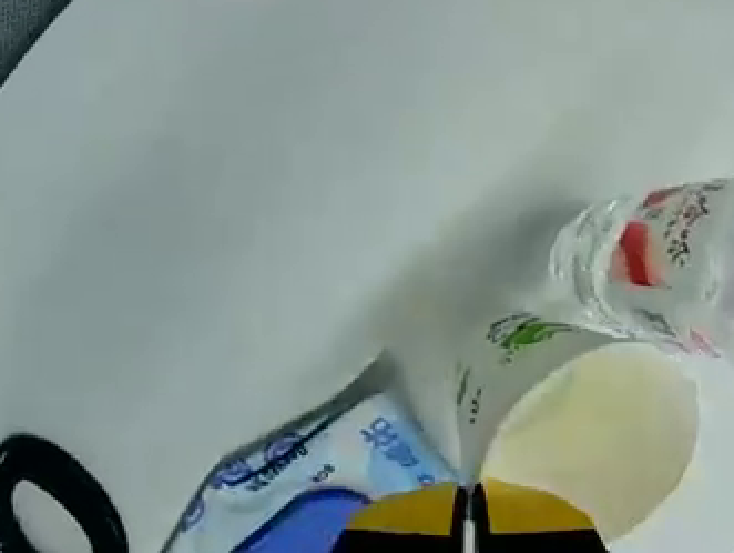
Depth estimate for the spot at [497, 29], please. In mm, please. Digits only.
202
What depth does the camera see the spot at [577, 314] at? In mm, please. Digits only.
208
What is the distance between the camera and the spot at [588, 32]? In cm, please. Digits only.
20.3
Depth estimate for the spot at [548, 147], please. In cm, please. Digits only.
20.5
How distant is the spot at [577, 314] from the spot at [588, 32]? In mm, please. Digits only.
150
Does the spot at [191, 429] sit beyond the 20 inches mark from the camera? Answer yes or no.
no
